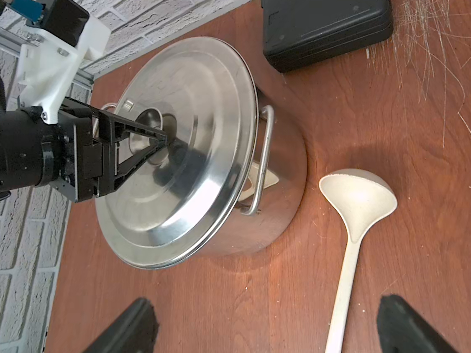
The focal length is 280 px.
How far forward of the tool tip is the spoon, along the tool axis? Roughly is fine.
Roughly 217 mm.
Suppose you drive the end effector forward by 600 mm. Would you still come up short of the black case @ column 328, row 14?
No.
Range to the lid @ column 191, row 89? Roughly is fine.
Roughly 329 mm.
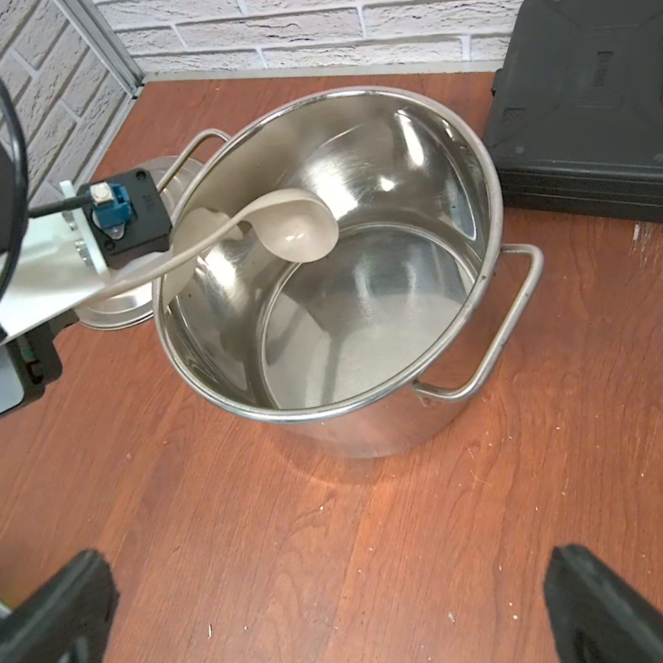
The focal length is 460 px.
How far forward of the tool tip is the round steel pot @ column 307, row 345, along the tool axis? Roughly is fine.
Roughly 355 mm.
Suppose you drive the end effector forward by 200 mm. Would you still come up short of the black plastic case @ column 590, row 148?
Yes.
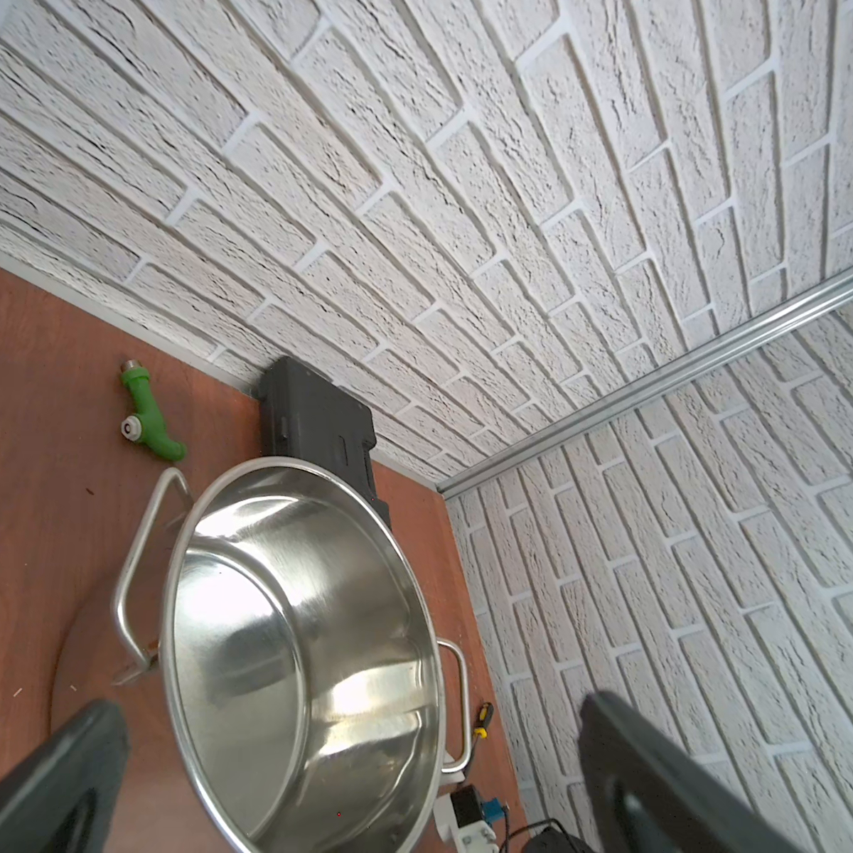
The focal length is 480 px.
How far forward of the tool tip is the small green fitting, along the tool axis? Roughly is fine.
Roughly 353 mm.
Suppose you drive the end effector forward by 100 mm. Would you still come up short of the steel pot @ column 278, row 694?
Yes.
